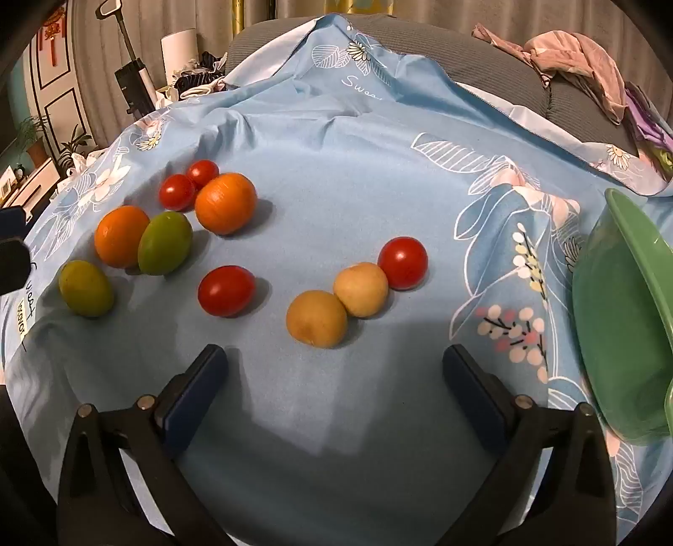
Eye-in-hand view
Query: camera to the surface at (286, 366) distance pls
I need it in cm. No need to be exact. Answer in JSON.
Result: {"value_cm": 11}
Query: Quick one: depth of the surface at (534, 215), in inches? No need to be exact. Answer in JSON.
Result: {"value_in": 6}
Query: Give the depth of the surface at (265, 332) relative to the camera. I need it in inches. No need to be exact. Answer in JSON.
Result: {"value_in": 5}
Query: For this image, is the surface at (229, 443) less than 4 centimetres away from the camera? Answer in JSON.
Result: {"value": false}
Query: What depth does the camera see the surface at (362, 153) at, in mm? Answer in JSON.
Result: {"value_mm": 219}
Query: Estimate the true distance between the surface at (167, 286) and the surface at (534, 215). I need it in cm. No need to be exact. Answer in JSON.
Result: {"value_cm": 25}
